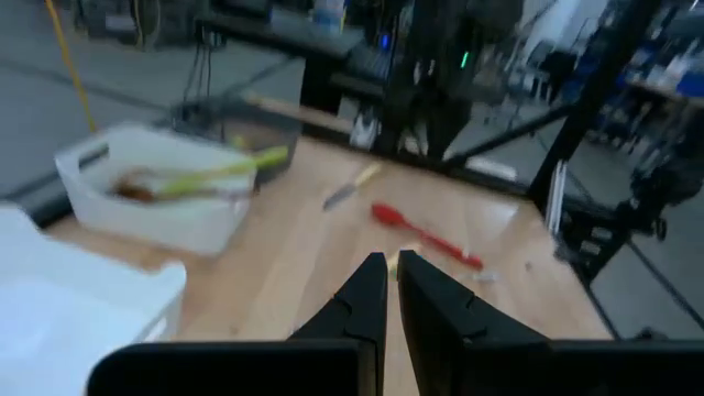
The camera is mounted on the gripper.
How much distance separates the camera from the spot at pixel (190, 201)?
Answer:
approximately 50.8 cm
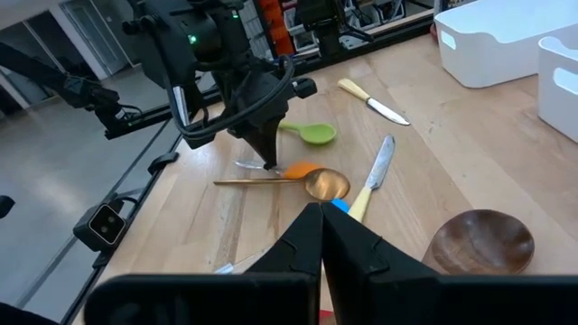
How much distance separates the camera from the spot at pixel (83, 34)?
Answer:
approximately 481.7 cm
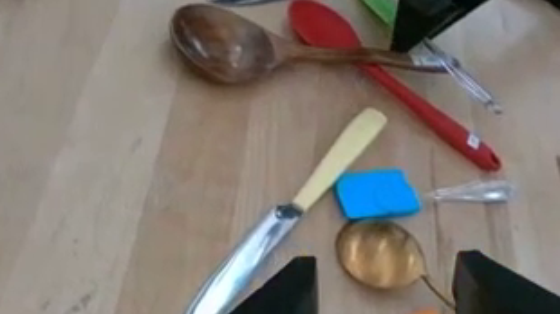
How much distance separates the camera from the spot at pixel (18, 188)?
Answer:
approximately 28.2 cm
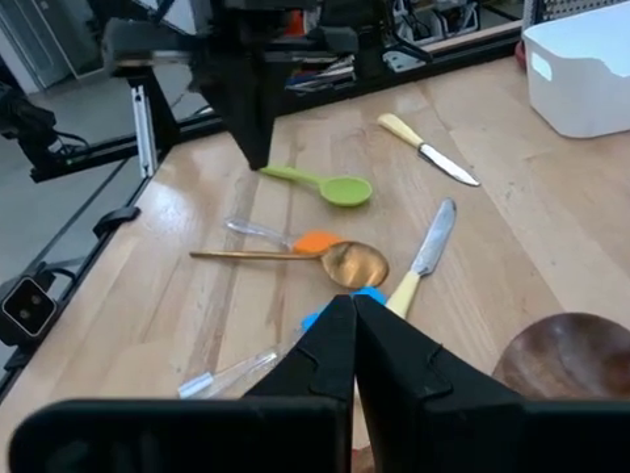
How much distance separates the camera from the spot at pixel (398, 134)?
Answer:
approximately 52.5 cm
